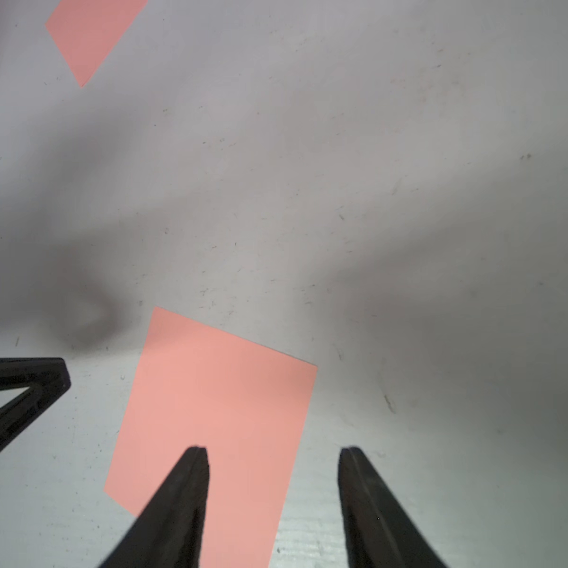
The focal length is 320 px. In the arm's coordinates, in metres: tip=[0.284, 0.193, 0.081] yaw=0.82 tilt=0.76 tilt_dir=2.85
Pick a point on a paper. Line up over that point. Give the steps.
Paper: at (219, 393)
Going straight down, the gripper lands at: (329, 417)
Offset right in the image ≈ -0.065 m
Offset up in the image ≈ 0.008 m
Image right, in the arm's axes = (cos(yaw), sin(yaw)) = (cos(0.82), sin(0.82)) = (0.682, 0.731)
Image up, in the arm's axes = (-sin(yaw), cos(yaw)) = (-0.731, 0.682)
Move = offset right * image right + offset up * image up = -0.065 * (0.682, 0.731) + 0.008 * (-0.731, 0.682) = (-0.050, -0.042) m
Goal = tip + move = (0.284, 0.193) + (-0.050, -0.042) = (0.234, 0.151) m
Distance to move = sqrt((-0.050)^2 + (-0.042)^2) = 0.065 m
Lined up to begin with (within 0.02 m)? 0.065 >= 0.02, so no
